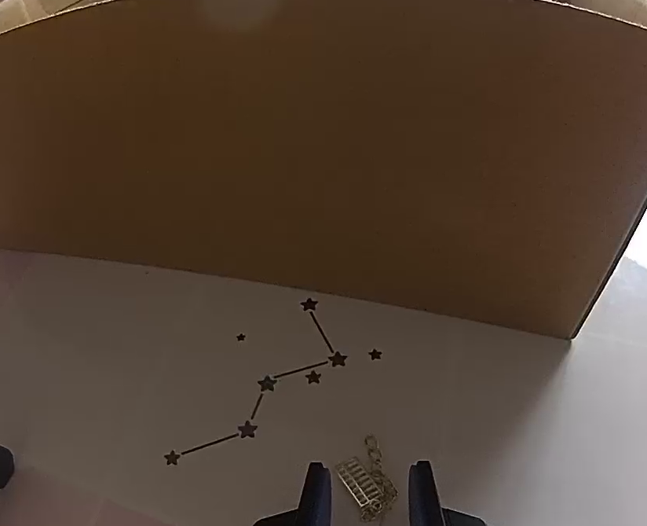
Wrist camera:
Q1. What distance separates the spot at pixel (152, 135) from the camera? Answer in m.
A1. It's roughly 0.133 m from the lens.

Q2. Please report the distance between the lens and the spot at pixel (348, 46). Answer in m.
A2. About 0.099 m.

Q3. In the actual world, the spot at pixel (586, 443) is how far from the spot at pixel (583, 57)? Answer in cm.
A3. Looks like 10.9 cm.

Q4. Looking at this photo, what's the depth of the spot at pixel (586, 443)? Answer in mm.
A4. About 122 mm.

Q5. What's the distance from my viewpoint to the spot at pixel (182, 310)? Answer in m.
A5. It's about 0.170 m away.

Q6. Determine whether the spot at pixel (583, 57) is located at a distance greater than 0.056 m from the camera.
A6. Yes

